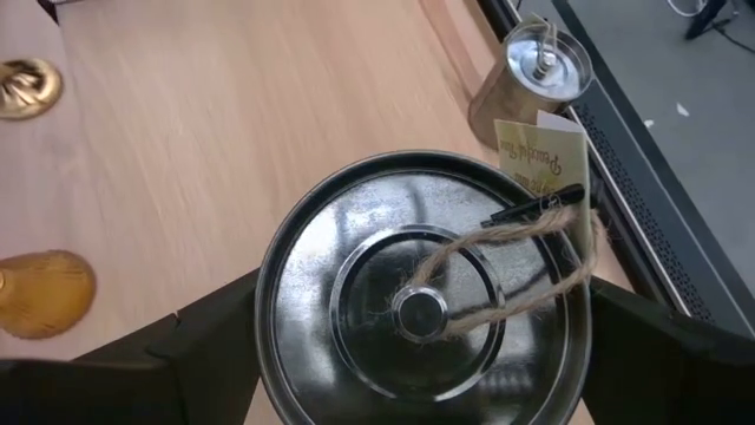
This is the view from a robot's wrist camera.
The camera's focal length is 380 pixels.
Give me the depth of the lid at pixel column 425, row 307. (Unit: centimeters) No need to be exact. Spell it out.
eight centimetres

